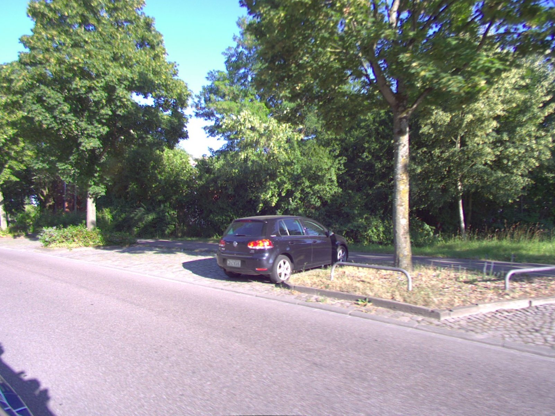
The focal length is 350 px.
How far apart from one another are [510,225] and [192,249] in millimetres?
14408

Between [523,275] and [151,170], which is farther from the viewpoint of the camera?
[151,170]

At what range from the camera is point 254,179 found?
59.0 feet

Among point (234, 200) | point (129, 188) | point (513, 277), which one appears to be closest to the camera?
point (513, 277)

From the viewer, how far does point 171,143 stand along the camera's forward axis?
18.7 meters

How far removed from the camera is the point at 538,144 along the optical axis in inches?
495

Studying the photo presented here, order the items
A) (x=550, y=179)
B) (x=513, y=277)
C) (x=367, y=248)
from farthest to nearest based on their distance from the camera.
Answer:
1. (x=550, y=179)
2. (x=367, y=248)
3. (x=513, y=277)

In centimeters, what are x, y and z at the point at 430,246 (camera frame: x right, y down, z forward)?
(556, 136, 1280)

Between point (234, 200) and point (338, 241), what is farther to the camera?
point (234, 200)

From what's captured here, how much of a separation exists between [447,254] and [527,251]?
7.57ft

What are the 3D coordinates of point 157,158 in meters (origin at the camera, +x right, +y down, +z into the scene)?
(-7.91, -3.13, 22.46)

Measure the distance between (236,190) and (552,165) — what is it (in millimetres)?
13908

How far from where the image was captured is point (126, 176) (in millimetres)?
22892

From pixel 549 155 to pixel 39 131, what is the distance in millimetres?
22425

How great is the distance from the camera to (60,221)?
30886mm

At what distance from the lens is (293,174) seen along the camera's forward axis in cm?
1826

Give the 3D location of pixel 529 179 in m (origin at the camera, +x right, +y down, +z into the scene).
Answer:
(8.56, -0.94, 12.08)

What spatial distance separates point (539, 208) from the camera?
15107mm

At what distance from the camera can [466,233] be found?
50.1ft

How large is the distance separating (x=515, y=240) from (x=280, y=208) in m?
9.96

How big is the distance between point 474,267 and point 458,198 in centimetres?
688

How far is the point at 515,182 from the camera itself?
1153 cm

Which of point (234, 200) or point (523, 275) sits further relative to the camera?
point (234, 200)
